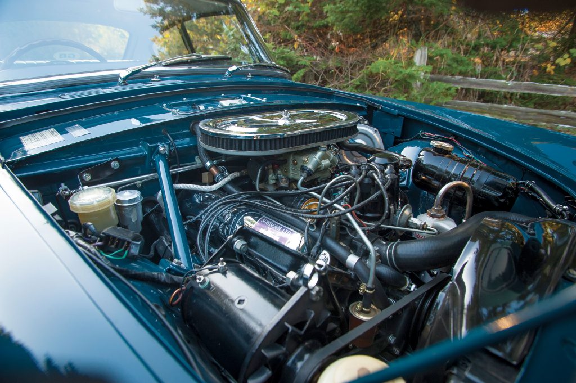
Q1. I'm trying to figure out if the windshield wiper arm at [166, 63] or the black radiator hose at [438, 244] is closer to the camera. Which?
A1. The black radiator hose.

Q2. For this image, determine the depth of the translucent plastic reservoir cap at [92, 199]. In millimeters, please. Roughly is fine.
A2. 780 mm.

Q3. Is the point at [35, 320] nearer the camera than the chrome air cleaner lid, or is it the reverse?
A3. The point at [35, 320].

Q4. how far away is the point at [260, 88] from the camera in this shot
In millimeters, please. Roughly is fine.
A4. 1228 mm.

